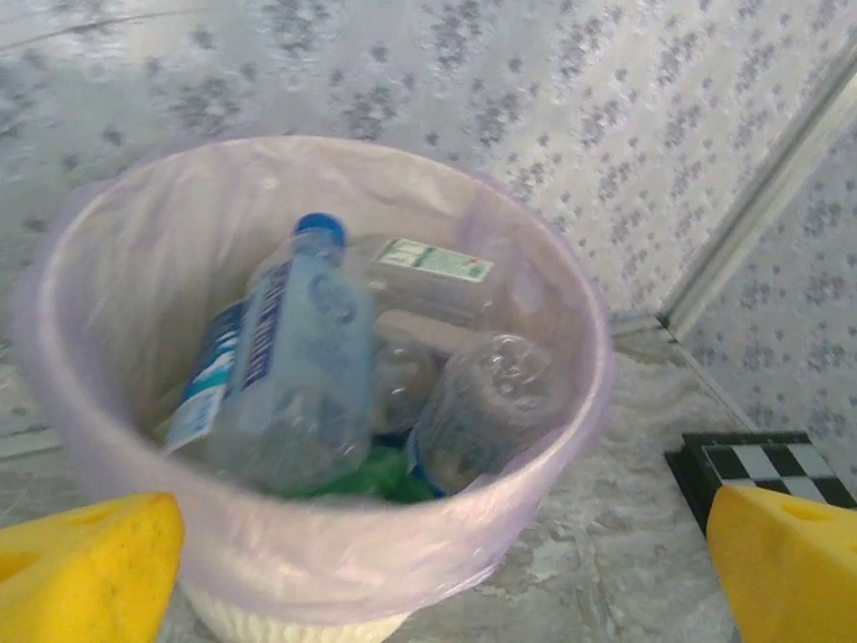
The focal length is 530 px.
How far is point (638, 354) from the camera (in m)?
0.729
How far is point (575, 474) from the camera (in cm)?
56.4
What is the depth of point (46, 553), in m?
0.069
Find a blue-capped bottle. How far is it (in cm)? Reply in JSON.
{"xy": [292, 432], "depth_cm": 21.9}
